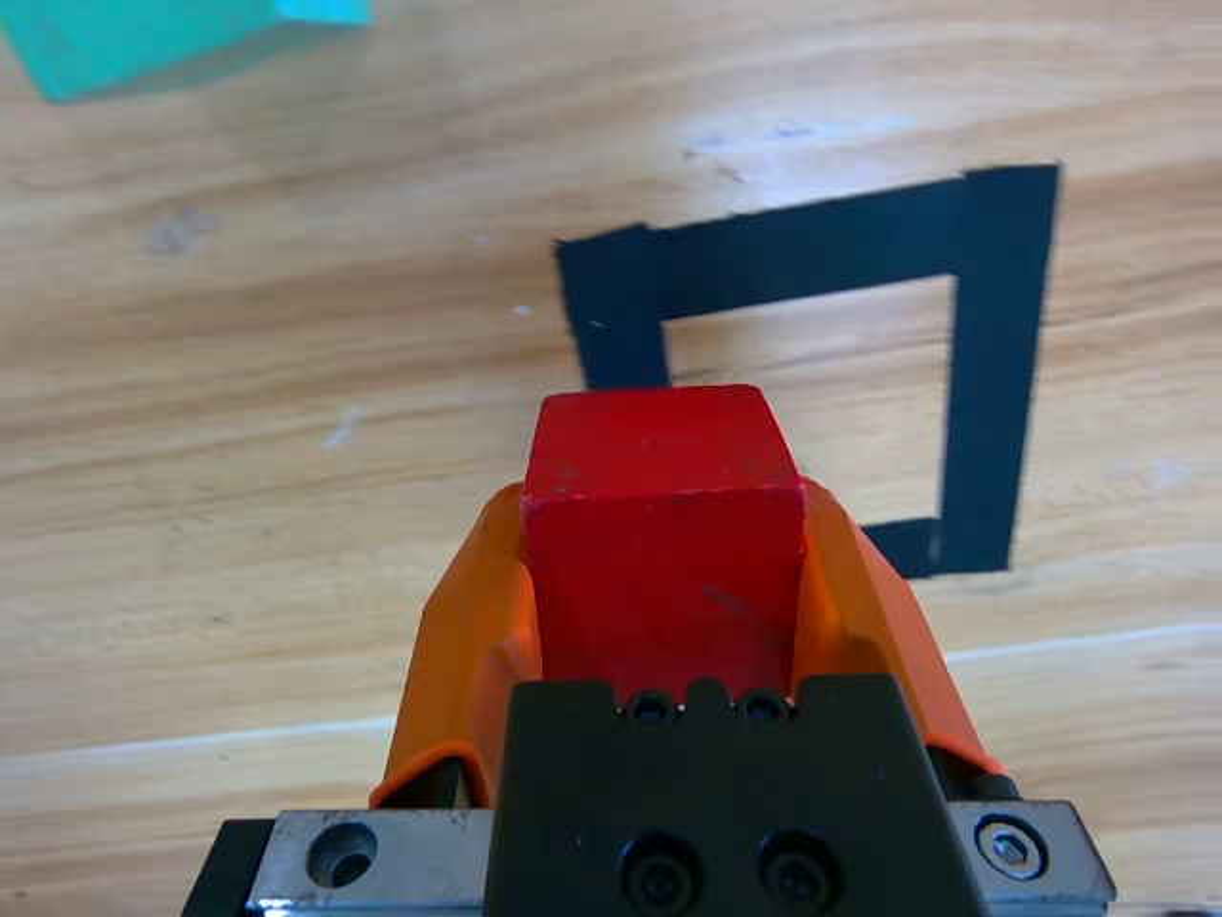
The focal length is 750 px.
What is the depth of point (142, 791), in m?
0.24
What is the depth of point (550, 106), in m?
0.14
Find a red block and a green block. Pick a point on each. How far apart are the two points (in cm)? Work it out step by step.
Red block: at (663, 501), depth ~ 10.4 cm
Green block: at (79, 46), depth ~ 10.3 cm
Difference across the image ~ 10.3 cm
Depth difference = 10.4 - 10.3 = 0.1 cm
Distance = sqrt(difference across the image**2 + depth difference**2) = sqrt(10.3**2 + 0.1**2) = 10.3 cm
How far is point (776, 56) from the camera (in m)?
0.14
